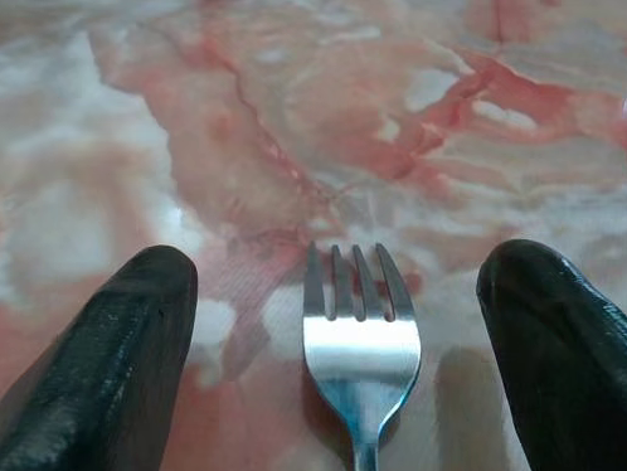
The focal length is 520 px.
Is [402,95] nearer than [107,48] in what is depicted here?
Yes

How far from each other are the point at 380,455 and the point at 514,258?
0.160 ft

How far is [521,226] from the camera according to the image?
0.503 ft

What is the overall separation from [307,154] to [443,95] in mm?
68

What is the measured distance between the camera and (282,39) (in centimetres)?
24.0

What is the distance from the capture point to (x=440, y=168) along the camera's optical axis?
173 mm

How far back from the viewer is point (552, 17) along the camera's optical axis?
263 millimetres

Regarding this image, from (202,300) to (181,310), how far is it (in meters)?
0.038

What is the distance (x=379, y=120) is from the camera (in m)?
0.193

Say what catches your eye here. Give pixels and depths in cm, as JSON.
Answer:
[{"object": "silver metal fork", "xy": [359, 349], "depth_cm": 11.3}]

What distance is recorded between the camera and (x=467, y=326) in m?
0.127

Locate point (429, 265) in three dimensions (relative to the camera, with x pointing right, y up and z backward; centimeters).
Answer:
(3.2, -0.8, -14.2)

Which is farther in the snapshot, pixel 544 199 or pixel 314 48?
pixel 314 48

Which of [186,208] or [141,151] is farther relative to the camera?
[141,151]

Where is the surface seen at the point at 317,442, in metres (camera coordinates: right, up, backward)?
(0.001, -0.044, -0.107)

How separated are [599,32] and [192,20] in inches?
7.89

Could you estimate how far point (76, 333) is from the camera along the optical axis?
0.219ft

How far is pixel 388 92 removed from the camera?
0.207 m
